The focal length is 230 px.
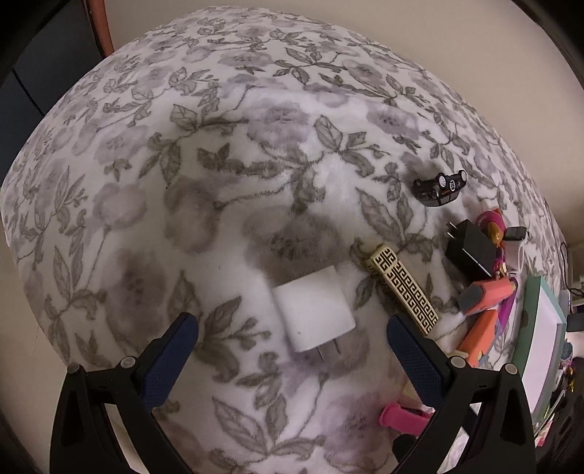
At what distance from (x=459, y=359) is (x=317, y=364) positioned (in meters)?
0.10

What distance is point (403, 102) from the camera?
0.23 metres

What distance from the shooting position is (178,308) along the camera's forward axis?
139 millimetres

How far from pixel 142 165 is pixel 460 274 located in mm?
319

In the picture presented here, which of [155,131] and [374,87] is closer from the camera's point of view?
[155,131]

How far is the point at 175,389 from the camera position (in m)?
0.12

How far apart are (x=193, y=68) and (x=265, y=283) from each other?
28.6 centimetres

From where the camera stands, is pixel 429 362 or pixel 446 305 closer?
pixel 429 362

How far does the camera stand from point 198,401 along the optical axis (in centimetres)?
12.4

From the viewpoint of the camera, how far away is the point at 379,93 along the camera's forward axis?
22.3cm

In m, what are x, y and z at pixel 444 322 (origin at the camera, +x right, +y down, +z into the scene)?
(0.139, 0.065, 0.161)

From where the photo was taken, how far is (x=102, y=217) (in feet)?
0.47

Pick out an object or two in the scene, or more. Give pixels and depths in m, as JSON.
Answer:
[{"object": "white wall charger", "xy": [314, 310], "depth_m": 0.125}]

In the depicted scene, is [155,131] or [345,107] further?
[345,107]

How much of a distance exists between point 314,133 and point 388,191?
86 mm

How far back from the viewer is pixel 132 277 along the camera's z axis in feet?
0.45

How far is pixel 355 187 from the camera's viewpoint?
0.585ft

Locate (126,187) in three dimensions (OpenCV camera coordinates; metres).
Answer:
(-0.145, -0.055, 0.153)
